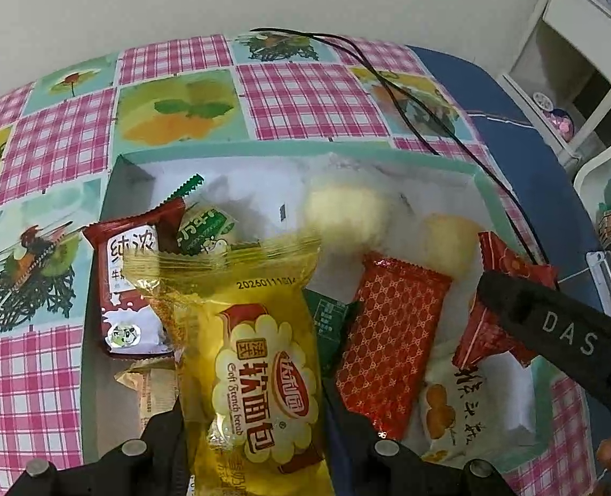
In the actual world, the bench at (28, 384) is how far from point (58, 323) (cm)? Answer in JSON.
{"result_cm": 4.8}
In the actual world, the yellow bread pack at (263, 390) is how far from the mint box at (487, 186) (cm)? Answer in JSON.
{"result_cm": 25.8}
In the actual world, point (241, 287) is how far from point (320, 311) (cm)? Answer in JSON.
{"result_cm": 8.1}
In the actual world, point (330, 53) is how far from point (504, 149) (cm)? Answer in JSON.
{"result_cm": 23.4}
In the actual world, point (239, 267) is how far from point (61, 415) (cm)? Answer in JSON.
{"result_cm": 15.8}
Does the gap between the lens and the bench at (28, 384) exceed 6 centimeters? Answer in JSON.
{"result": true}
